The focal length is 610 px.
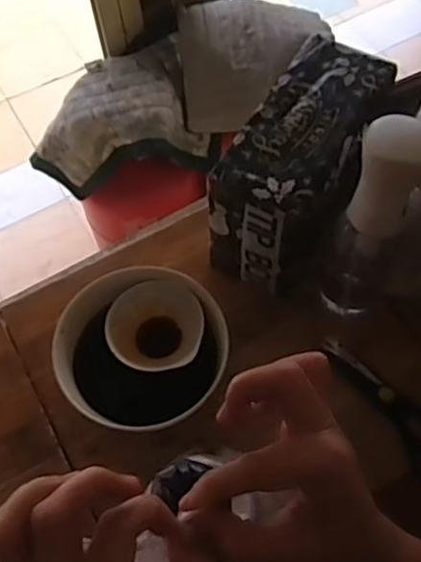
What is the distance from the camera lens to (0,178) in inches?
70.20

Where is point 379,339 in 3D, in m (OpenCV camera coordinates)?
(0.191, 0.066, 0.690)

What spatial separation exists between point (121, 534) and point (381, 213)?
1.192ft

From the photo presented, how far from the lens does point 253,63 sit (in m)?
1.279

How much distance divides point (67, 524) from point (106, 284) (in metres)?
0.397

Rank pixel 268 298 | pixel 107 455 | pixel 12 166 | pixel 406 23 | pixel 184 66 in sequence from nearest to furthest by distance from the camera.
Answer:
pixel 107 455 → pixel 268 298 → pixel 184 66 → pixel 12 166 → pixel 406 23

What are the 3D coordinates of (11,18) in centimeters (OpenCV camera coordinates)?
(-70.3, -92.5, 218.8)

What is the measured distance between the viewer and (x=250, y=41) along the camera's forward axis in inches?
50.71

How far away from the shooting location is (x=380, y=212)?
535mm

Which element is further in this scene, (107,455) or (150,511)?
(107,455)

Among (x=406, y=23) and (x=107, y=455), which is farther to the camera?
(x=406, y=23)

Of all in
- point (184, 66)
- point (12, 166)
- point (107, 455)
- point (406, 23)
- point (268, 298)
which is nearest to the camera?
point (107, 455)

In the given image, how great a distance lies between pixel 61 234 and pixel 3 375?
1.080 meters

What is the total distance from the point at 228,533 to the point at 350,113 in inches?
18.22

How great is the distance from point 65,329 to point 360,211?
12.56 inches

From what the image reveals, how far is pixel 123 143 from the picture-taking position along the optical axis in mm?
1241

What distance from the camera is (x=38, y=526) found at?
0.269 metres

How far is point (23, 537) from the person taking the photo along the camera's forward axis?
10.65 inches

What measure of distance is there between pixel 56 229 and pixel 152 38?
2.037ft

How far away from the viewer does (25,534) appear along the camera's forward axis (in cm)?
27.1

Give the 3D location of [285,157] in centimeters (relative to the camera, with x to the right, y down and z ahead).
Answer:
(7.4, -12.2, 60.6)

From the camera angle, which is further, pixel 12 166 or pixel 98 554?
pixel 12 166

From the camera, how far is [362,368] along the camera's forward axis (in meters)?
0.670
